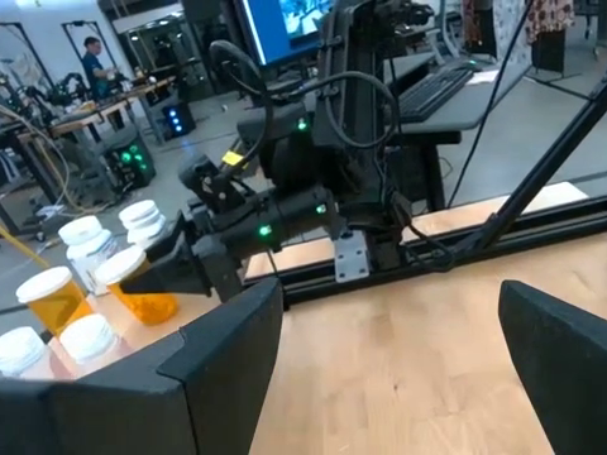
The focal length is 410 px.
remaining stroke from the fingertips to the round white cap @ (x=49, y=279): 24.4 cm
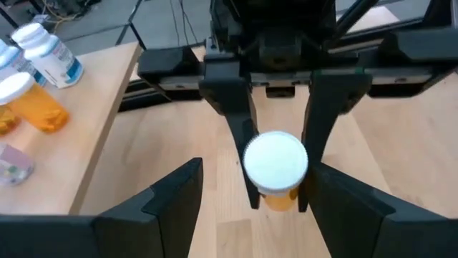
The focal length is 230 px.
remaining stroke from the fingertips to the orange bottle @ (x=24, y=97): 15.2 cm
